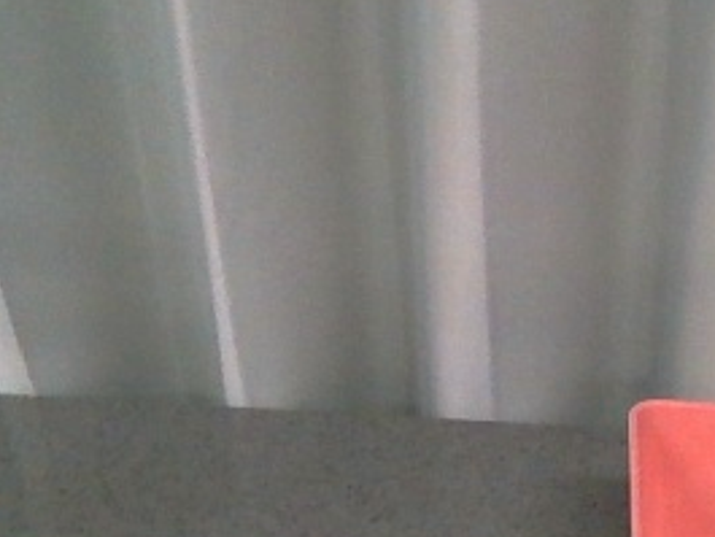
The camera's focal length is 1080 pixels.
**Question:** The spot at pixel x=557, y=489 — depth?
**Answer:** roughly 59.6 centimeters

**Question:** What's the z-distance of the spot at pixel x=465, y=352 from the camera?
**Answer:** roughly 66.3 centimeters

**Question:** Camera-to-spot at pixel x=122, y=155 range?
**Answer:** roughly 69.0 centimeters

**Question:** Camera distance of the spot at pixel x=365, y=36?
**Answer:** roughly 62.3 centimeters

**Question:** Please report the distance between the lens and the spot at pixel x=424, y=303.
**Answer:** roughly 66.6 centimeters

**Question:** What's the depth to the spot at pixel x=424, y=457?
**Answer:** roughly 63.7 centimeters

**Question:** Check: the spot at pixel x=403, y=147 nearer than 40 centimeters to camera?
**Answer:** no

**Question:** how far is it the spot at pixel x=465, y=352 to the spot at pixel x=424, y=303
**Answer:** roughly 3.9 centimeters

